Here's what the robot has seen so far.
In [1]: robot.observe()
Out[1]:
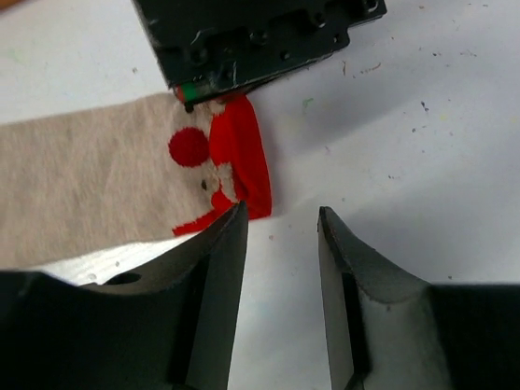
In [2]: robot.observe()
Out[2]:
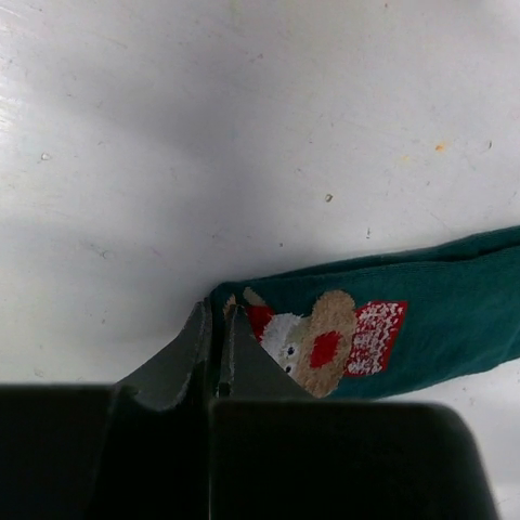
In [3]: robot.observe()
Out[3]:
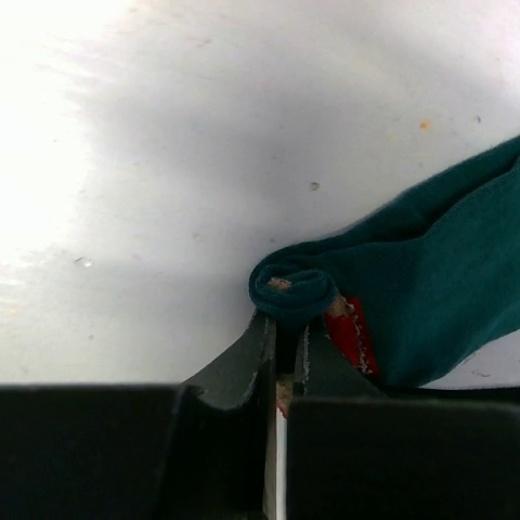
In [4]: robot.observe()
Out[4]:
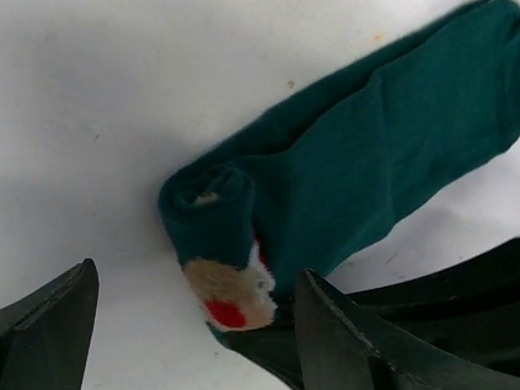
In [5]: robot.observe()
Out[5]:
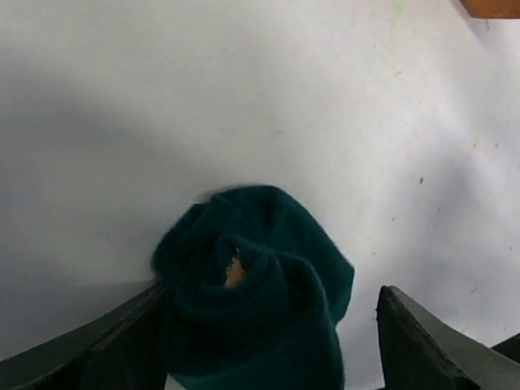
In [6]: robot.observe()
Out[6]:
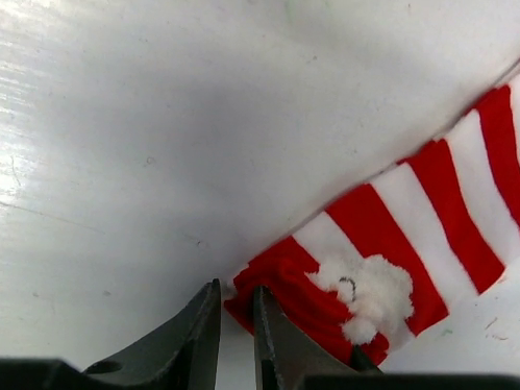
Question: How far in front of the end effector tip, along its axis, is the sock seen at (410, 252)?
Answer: I'd say 2.5 cm.

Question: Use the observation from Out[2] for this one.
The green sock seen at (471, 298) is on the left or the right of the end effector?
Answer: The answer is right.

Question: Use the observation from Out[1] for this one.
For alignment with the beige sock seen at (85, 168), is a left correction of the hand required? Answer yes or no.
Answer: yes

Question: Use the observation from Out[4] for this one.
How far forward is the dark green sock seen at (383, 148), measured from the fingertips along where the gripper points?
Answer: Looks like 7.9 cm.

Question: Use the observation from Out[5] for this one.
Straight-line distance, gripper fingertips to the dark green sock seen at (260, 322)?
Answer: Approximately 1.7 cm.

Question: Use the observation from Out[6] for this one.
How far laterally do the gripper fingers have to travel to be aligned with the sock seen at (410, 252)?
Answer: 7.2 cm right.

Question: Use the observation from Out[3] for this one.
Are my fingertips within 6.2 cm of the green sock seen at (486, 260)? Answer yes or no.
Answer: no

